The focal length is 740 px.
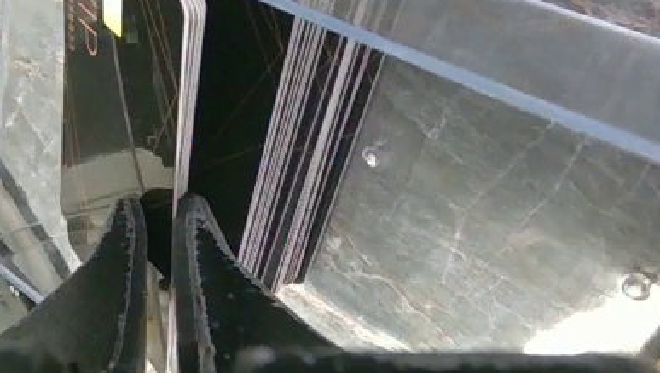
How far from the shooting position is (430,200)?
181 mm

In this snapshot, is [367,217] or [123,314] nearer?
[123,314]

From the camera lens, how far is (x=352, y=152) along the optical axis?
0.613 feet

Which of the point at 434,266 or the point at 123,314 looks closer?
the point at 123,314

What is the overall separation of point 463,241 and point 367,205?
2.4 centimetres

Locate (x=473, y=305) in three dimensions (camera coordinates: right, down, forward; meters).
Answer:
(0.032, 0.027, 0.184)

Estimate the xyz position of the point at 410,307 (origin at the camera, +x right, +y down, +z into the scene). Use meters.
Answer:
(0.018, 0.029, 0.193)

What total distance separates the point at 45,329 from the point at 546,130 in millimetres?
117

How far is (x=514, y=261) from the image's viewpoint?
17.5 centimetres

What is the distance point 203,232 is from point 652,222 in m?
0.09

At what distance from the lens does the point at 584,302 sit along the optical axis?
17.1 centimetres

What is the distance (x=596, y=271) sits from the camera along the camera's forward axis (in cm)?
16.7

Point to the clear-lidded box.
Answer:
(510, 57)

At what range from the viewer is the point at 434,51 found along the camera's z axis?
0.16 metres

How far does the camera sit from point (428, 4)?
16.4cm

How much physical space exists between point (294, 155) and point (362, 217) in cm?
3.6

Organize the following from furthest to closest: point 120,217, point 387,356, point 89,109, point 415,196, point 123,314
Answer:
point 415,196, point 89,109, point 120,217, point 123,314, point 387,356

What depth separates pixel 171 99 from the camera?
130 millimetres
